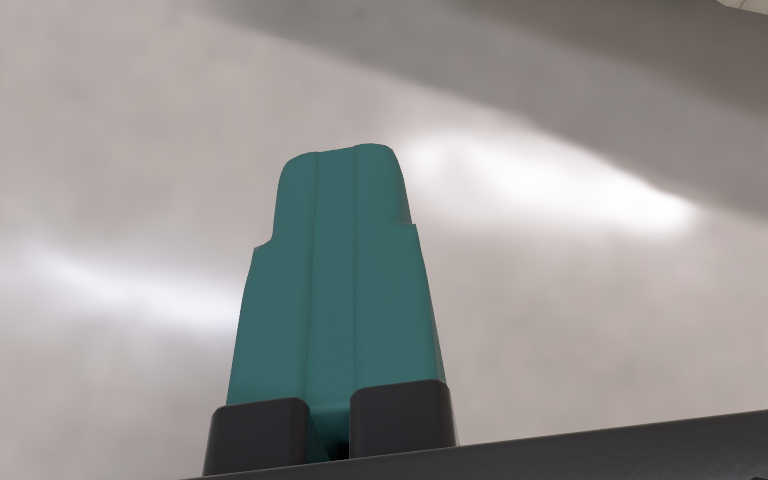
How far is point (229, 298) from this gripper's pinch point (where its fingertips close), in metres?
0.137

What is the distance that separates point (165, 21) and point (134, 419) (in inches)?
5.90

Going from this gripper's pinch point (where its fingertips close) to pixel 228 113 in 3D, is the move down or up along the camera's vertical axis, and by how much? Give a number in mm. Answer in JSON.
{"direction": "up", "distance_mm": 46}

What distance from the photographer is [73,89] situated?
0.264 metres

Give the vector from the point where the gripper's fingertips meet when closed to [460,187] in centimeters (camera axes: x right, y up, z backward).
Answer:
(3.3, 1.7, -12.8)

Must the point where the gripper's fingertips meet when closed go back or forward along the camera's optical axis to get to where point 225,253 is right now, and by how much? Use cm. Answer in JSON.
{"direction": "forward", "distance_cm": 12.6}

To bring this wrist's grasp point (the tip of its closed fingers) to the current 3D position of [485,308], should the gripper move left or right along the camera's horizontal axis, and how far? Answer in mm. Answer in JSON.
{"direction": "right", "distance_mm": 42}

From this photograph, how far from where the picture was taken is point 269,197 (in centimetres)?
25.9

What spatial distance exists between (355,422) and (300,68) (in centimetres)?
20.8

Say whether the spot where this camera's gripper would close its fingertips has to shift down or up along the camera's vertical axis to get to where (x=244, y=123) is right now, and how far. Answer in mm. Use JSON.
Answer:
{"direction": "up", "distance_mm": 42}

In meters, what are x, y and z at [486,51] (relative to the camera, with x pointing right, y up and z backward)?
(0.039, 0.072, -0.264)

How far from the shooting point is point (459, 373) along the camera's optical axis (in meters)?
0.252

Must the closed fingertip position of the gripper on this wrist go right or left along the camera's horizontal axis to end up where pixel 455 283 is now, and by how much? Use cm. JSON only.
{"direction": "right", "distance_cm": 3.1}

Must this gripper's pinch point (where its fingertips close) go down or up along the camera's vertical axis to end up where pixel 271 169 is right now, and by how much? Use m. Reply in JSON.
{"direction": "up", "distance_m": 0.024}

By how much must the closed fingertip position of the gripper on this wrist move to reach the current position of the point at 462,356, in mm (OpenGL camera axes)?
(33, -45, -121)

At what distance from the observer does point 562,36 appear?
265 millimetres

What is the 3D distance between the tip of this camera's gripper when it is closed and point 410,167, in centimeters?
13.2

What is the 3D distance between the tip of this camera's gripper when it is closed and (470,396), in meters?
0.138

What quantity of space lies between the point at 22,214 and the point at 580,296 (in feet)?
0.686

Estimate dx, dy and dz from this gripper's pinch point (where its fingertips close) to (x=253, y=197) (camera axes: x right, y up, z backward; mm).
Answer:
(-44, 14, -128)
